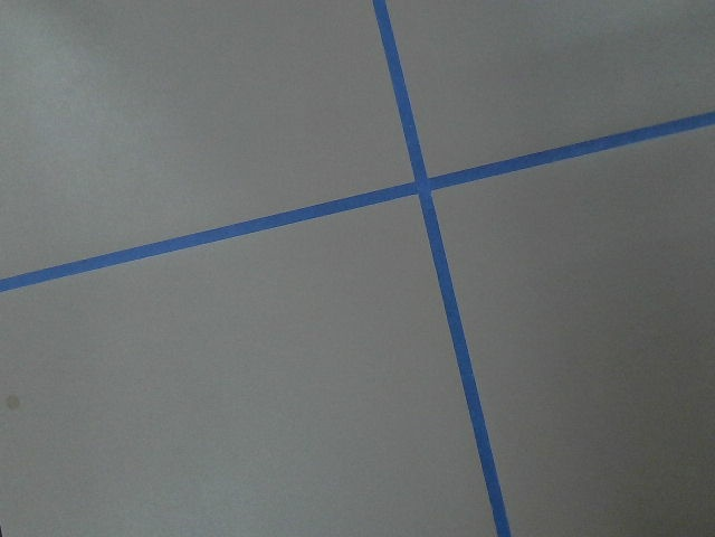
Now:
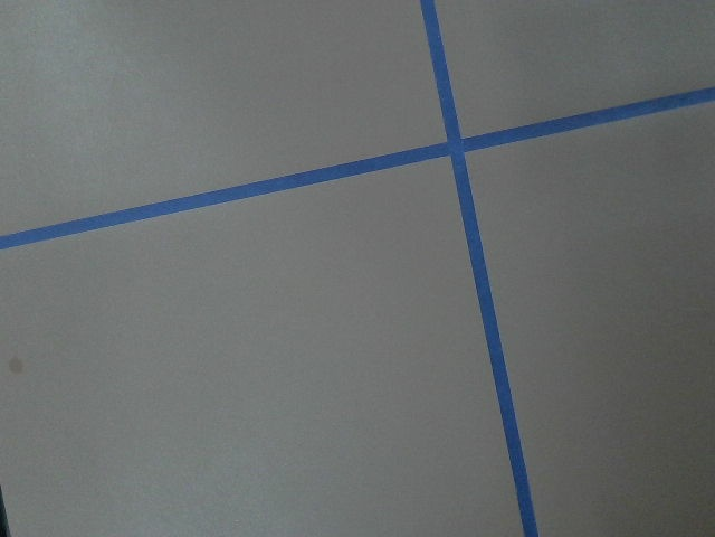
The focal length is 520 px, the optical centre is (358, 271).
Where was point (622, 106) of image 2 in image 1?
[577, 144]
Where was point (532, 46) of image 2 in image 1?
[490, 90]
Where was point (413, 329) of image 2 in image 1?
[389, 358]
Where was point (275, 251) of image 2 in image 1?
[256, 287]
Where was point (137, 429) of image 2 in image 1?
[129, 460]
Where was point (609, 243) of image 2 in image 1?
[570, 272]
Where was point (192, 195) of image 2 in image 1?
[178, 237]
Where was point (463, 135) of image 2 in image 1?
[429, 175]
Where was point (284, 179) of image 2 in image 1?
[263, 220]
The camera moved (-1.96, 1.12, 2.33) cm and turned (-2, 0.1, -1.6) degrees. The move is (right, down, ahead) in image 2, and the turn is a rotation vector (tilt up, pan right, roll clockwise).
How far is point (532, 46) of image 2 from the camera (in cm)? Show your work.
In image 1: (490, 90)
Lens distortion: small
Without the rotation = (490, 90) rotated by (2, -0.1, 1.6) degrees = (496, 73)
Disparity in x = 496 − 532 = -36 px
Pixels from centre = 496 − 358 = 138 px
Depth = (focal length × move right − pixels from centre × move ahead) / disparity = (520 × (-1.96) − 138 × 2.33) / (-36) = (-1019.2 − 321.54) / (-36) = -1340.74 / (-36) = 37.2 cm
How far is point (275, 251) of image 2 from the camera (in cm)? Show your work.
In image 1: (256, 287)
Lens distortion: small
Without the rotation = (256, 287) rotated by (2, -0.1, 1.6) degrees = (255, 266)
Disparity in x = 255 − 275 = -20 px
Pixels from centre = 255 − 358 = -103 px
Depth = (focal length × move right − pixels from centre × move ahead) / disparity = (520 × (-1.96) − (-103) × 2.33) / (-20) = (-1019.2 − (-239.99)) / (-20) = -779.21 / (-20) = 39.0 cm
